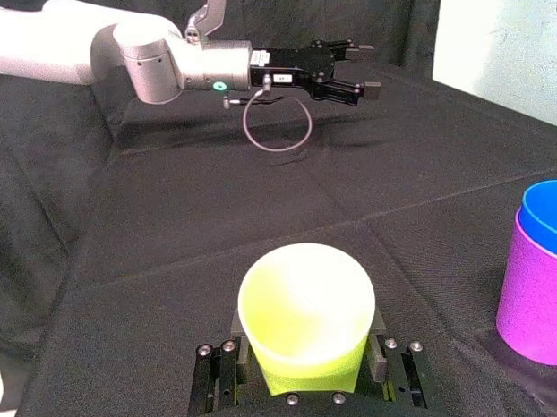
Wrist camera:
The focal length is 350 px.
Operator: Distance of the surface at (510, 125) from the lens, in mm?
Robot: About 483 mm.
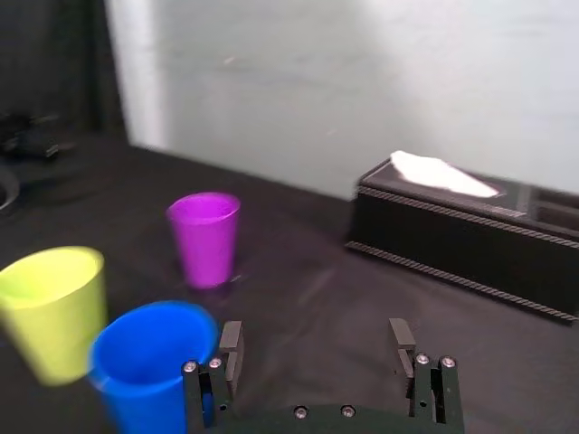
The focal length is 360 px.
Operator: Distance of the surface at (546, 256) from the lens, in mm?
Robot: About 327 mm.
